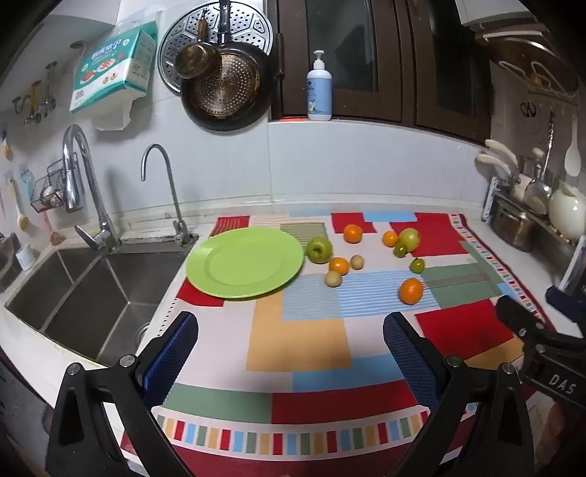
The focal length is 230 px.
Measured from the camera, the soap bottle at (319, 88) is 0.42 meters away.
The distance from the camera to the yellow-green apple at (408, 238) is 0.42 meters.
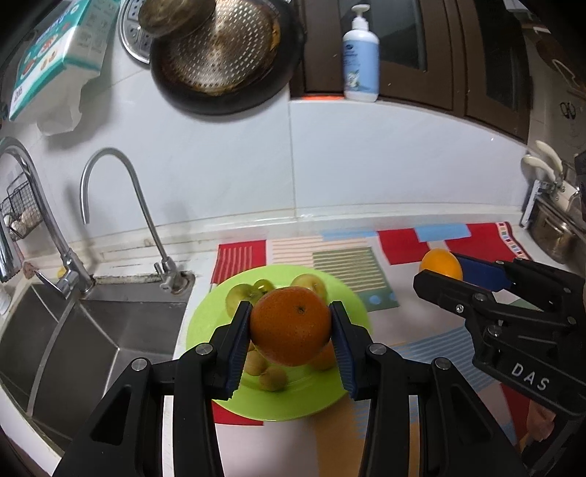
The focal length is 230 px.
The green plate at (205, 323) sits 0.26 meters from the camera.
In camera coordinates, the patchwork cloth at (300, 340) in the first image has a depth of 0.27 meters.
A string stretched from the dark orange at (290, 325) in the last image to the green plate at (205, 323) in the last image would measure 0.21 meters.
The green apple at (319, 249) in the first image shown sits 0.40 meters from the camera.
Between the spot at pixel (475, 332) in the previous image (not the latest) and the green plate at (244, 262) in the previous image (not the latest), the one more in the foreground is the spot at pixel (475, 332) in the previous image (not the latest).
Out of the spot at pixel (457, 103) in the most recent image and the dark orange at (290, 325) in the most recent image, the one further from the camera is the spot at pixel (457, 103) in the most recent image.
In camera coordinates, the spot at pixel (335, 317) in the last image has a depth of 0.10 meters.
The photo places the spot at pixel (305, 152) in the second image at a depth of 0.34 meters.
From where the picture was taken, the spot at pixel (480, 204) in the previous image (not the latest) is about 0.57 meters away.
